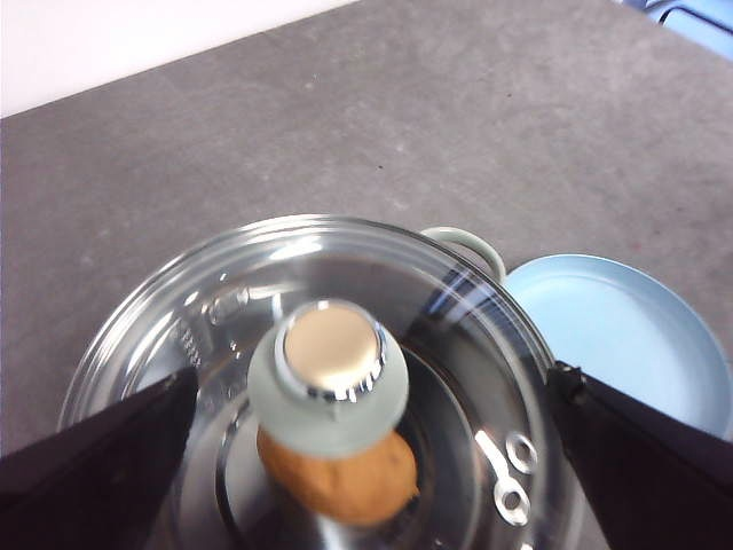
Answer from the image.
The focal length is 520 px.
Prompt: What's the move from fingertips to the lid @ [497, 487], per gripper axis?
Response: right 6.4 centimetres, down 12.6 centimetres, forward 10.0 centimetres

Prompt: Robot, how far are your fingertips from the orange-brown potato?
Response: ~16.3 centimetres

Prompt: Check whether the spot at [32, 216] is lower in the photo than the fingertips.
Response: no

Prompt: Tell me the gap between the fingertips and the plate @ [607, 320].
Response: ~39.3 centimetres

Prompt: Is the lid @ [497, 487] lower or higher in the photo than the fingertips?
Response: lower

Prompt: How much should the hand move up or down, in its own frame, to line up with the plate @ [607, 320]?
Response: down 12.9 centimetres

